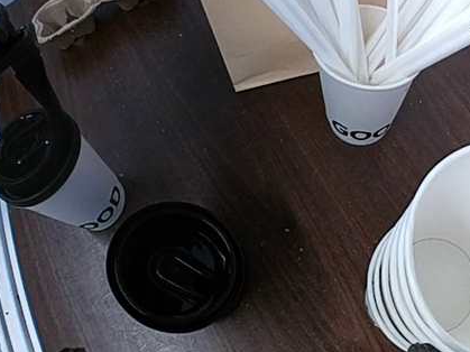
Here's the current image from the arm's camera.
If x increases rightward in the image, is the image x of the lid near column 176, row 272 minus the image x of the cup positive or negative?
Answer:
positive
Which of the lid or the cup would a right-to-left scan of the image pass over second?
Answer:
the cup
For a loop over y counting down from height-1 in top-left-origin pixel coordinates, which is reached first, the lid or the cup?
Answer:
the lid
